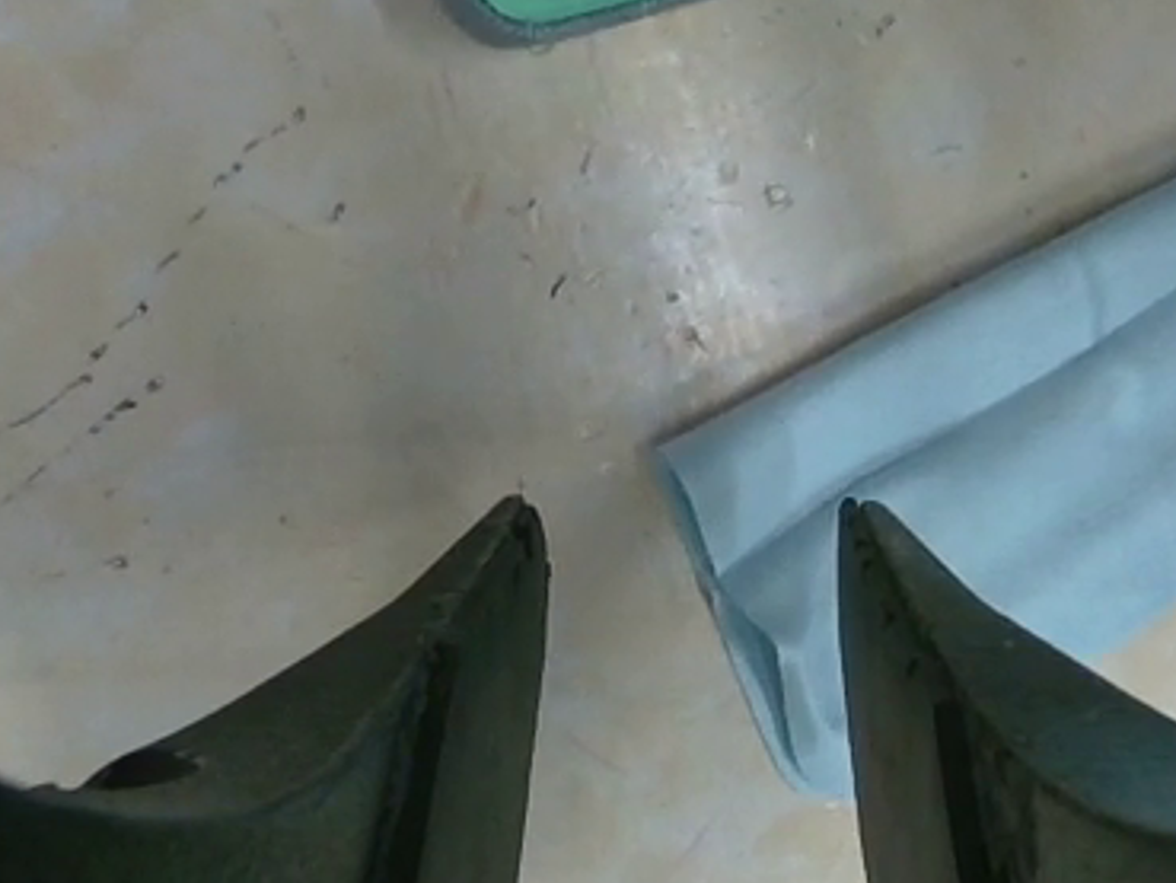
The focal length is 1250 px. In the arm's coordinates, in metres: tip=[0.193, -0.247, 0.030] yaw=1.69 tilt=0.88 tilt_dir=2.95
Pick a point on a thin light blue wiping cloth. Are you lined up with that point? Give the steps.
Thin light blue wiping cloth: at (1097, 422)
Where the gripper would land if lowered straight down: (644, 510)
Gap right in the image ≈ 0.072 m
Gap up in the image ≈ 0.010 m
Image right, in the arm's axes = (cos(yaw), sin(yaw)) = (cos(1.69), sin(1.69)) = (-0.119, 0.993)
Image up, in the arm's axes = (-sin(yaw), cos(yaw)) = (-0.993, -0.119)
Move = gap right × image right + gap up × image up = 0.072 × (-0.119, 0.993) + 0.010 × (-0.993, -0.119) = (-0.018, 0.070) m
New position = tip + move = (0.193, -0.247) + (-0.018, 0.070) = (0.175, -0.177) m
Distance to move = √((-0.018)² + 0.070²) = 0.072 m
Lined up (within 0.02 m)? 0.072 ≥ 0.02, so no
